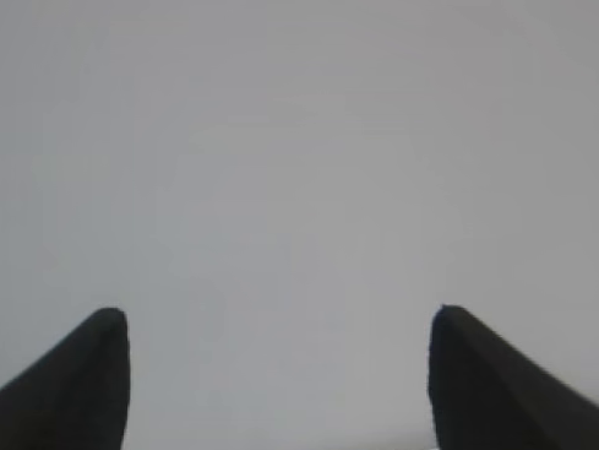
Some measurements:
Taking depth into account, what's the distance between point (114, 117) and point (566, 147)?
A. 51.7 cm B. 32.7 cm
B. 32.7 cm
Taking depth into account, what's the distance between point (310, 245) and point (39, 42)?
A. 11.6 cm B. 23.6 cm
B. 23.6 cm
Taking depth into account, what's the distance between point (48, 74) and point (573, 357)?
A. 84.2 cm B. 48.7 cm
B. 48.7 cm
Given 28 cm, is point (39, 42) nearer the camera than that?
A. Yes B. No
B. No
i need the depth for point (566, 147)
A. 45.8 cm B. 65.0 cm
A. 45.8 cm
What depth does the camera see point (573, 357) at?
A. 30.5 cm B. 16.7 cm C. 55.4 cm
C. 55.4 cm
